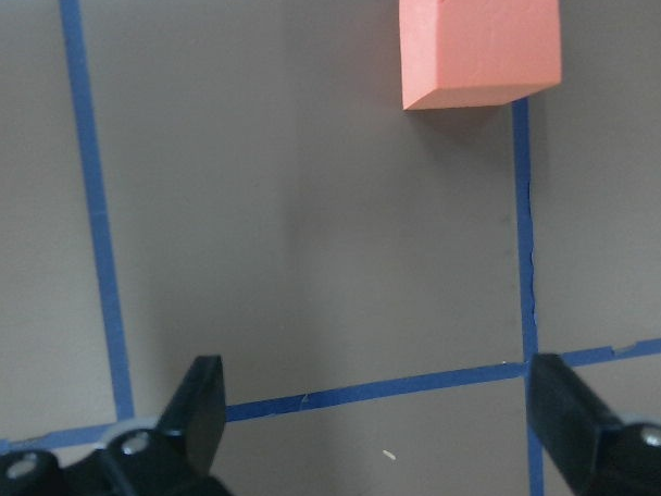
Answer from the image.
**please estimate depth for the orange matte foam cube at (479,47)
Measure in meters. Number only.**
0.232

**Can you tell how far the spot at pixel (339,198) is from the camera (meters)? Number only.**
0.289

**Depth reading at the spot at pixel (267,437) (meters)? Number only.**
0.299

